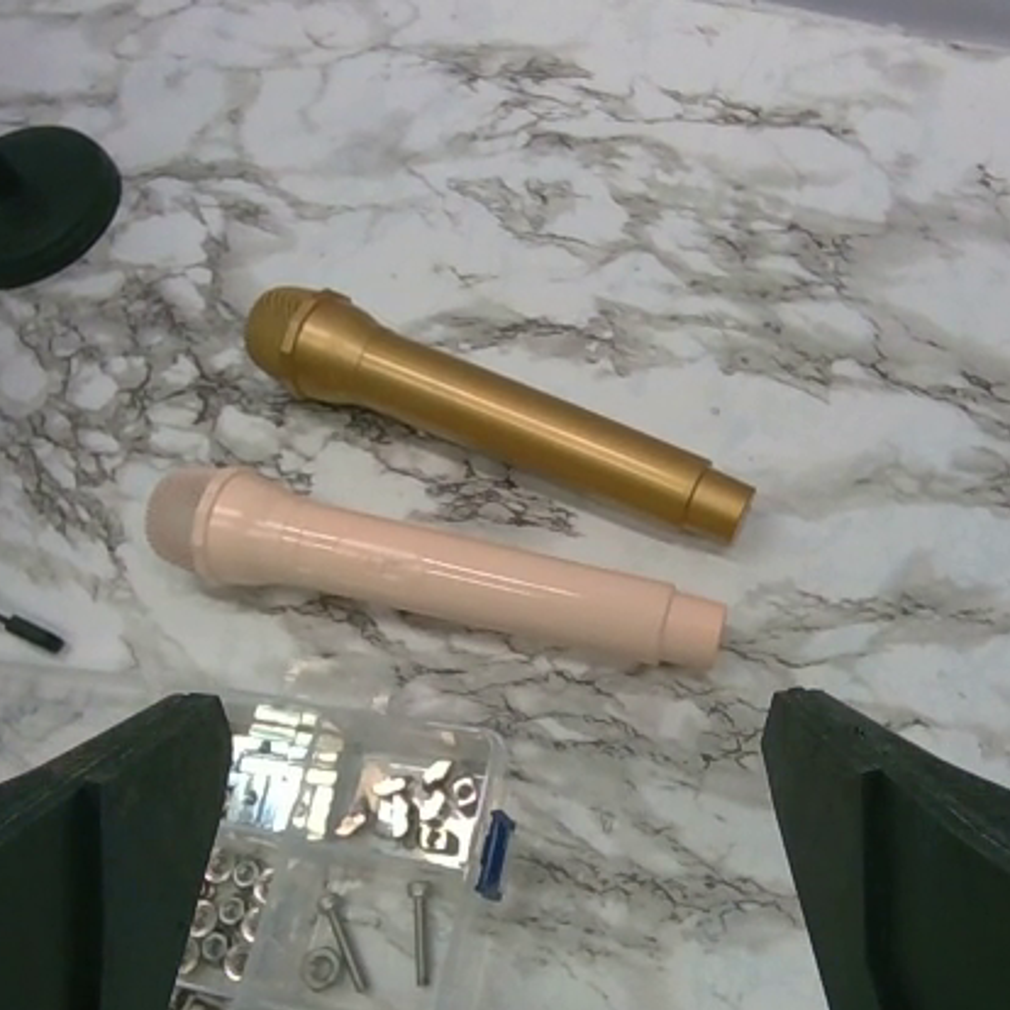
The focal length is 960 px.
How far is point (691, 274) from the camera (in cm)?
44.4
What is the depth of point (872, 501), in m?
0.38
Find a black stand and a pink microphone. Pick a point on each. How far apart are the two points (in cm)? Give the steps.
Black stand: pixel (30, 196), depth ≈ 51.5 cm
Pink microphone: pixel (230, 525), depth ≈ 37.1 cm
Gap in the image plane ≈ 24.5 cm
Depth gap = 51.5 - 37.1 = 14.4 cm
Distance = √(gap in the image plane² + depth gap²) = √(24.5² + 14.4²) = 28.4 cm
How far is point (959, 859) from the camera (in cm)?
8.4
